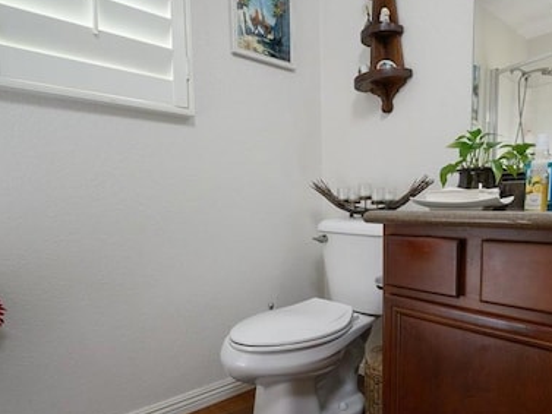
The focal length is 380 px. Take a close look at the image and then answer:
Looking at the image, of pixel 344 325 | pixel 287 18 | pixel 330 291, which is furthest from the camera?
pixel 287 18

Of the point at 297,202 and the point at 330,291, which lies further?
the point at 297,202

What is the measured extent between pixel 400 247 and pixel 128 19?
1.18m

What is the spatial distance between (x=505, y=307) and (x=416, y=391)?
0.35m

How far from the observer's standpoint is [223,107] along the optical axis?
1.64 meters

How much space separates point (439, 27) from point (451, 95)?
274 millimetres

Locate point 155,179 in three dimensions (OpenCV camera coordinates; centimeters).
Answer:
(-41, -9, 150)

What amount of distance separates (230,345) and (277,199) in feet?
2.55

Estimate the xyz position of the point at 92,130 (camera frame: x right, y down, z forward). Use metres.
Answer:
(-0.56, -0.23, 1.40)

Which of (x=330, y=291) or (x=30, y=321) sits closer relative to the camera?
(x=30, y=321)

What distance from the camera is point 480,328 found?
0.75 m

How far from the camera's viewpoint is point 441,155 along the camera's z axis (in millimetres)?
1438

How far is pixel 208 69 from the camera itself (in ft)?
5.30

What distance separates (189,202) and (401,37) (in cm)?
110

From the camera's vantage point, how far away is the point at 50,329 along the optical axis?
1322mm

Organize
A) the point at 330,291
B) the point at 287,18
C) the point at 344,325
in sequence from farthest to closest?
the point at 287,18 > the point at 330,291 > the point at 344,325

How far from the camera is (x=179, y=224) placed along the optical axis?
60.8 inches

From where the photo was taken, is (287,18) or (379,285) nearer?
(379,285)

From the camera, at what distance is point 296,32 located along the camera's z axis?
74.1 inches

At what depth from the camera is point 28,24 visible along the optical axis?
4.29 ft

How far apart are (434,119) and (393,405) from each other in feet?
3.54

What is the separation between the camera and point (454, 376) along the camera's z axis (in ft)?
2.62

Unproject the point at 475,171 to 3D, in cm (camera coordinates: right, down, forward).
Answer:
(66, -12, 116)
